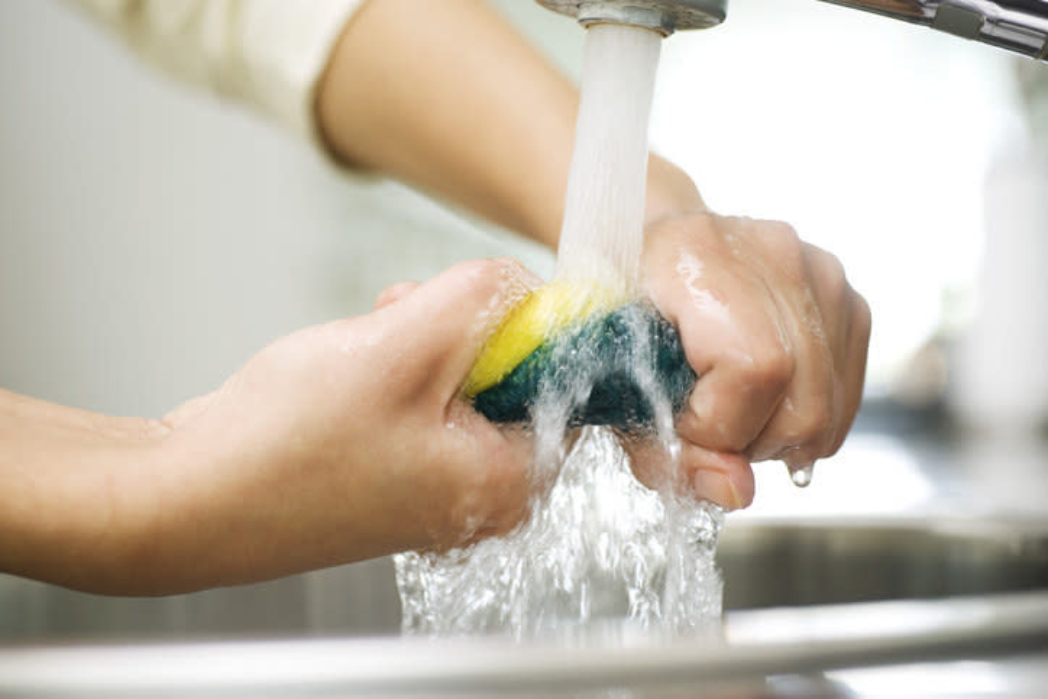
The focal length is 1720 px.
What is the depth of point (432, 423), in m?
0.505
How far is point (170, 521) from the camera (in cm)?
49.6
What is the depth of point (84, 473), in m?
0.504
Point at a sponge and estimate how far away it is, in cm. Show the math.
Location: (582, 359)
Endpoints: (478, 359), (686, 362)
Apparent size = sqrt((686 - 478)**2 + (362 - 359)**2) = 208 px
Actual size ~ 6.3 cm
Distance = focal length * actual size / apparent size = 1720 * 6.3 / 208 = 52.1 cm
